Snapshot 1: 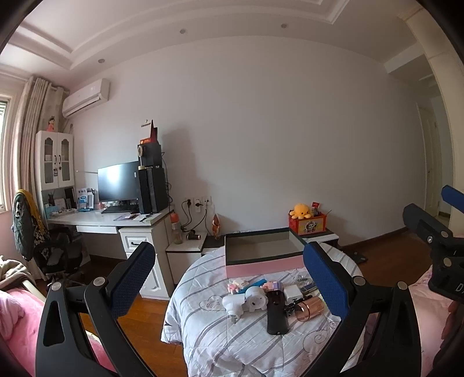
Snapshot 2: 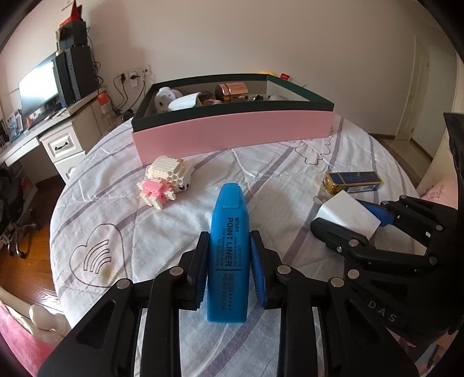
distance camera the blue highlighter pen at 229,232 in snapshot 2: 10.9cm.
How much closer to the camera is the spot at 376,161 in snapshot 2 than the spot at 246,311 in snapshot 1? 13.8cm.
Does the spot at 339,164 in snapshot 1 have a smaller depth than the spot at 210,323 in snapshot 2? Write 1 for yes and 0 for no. 0
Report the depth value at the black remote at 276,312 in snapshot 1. 31.1cm.
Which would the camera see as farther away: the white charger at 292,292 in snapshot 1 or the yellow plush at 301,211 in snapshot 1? The yellow plush.
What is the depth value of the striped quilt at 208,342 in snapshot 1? 26.0cm.
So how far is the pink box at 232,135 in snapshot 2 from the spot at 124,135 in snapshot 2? 18.7cm.
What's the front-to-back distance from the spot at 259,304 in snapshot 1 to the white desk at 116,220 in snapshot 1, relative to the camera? 85.5cm.
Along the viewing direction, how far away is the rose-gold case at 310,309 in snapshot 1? 28.0cm.
